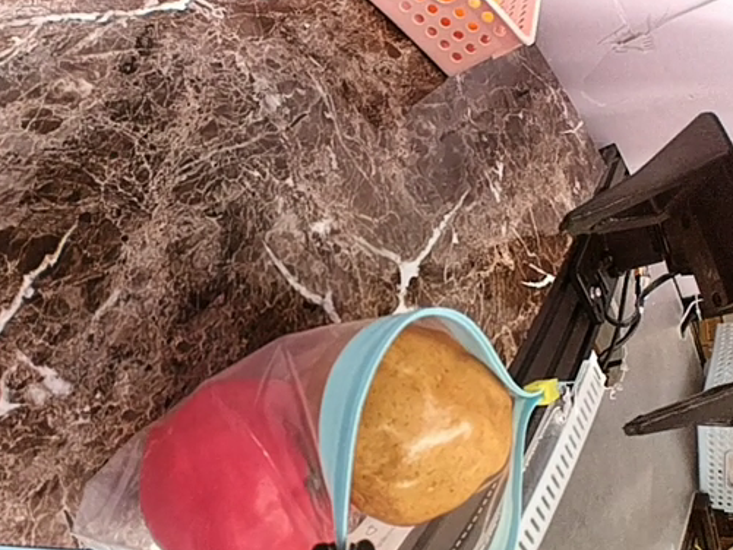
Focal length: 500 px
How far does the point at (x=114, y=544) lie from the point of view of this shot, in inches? 6.7
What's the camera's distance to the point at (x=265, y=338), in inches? 9.5
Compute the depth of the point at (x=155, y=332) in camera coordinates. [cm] 20.7
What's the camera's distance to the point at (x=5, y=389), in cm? 15.9
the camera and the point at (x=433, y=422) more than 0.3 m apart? no
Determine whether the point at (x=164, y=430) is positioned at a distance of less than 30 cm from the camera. yes
